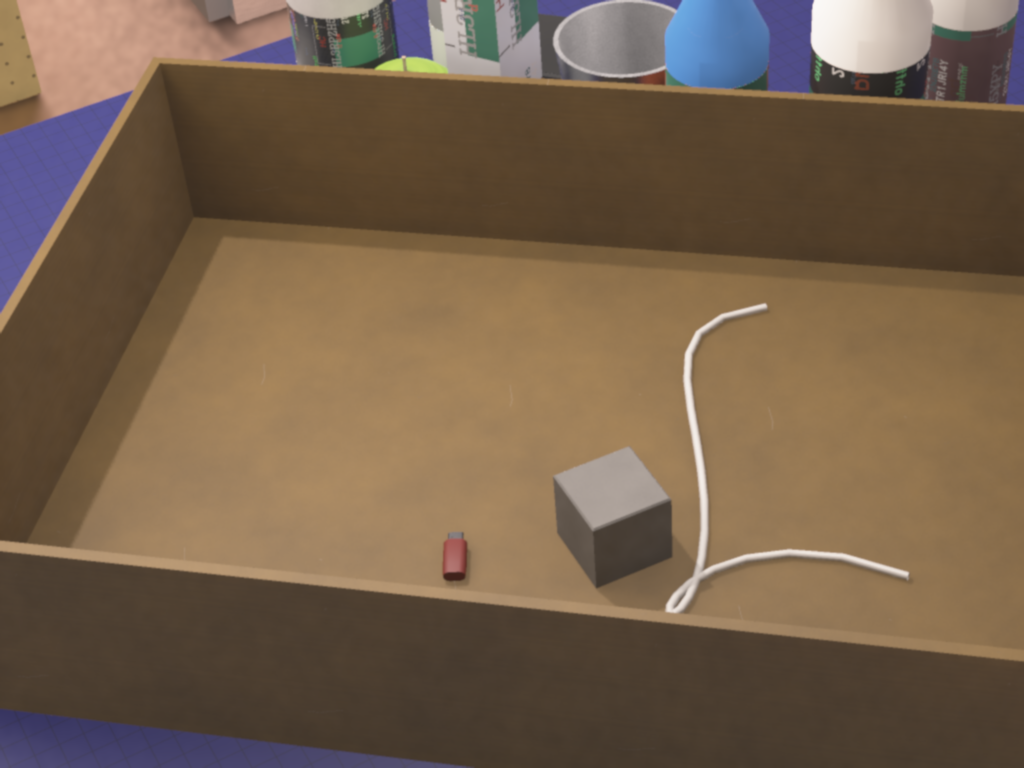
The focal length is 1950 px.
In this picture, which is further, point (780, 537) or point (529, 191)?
point (529, 191)

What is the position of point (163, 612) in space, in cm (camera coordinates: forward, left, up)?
(88.8, 15.9, -10.4)

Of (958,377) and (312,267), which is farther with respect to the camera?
(312,267)

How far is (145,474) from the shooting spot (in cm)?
108.0

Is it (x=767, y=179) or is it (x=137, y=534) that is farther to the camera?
(x=767, y=179)

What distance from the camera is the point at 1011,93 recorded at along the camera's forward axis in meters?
1.299

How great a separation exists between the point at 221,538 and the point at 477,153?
0.291 meters

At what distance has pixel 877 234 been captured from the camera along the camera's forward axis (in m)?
1.155

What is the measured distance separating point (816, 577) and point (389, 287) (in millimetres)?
340

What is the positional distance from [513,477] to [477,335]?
0.121m

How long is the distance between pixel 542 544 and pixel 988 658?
28.7 centimetres

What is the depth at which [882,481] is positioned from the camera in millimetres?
1038

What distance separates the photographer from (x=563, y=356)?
112.9cm

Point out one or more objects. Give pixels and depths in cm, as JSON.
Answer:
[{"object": "plug", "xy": [455, 557], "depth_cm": 100.8}]

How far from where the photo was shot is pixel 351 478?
1067 mm

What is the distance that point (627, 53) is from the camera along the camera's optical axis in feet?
4.162

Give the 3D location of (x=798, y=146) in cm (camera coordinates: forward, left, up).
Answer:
(112.4, -16.5, 13.7)

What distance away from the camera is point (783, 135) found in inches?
44.12
